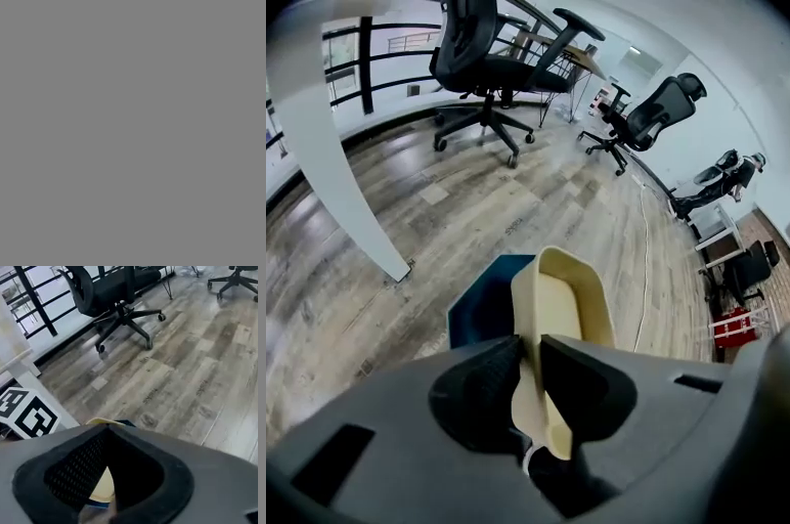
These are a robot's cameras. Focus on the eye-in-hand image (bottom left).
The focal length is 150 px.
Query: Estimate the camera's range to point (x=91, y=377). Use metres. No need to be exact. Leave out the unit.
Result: 0.97
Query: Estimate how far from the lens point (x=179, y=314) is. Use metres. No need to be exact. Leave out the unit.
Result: 1.17
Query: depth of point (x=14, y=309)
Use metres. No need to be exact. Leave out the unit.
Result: 0.88
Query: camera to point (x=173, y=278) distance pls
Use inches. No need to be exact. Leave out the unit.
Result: 71
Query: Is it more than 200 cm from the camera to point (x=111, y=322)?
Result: no
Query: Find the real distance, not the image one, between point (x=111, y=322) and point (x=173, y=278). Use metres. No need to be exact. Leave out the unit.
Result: 1.58
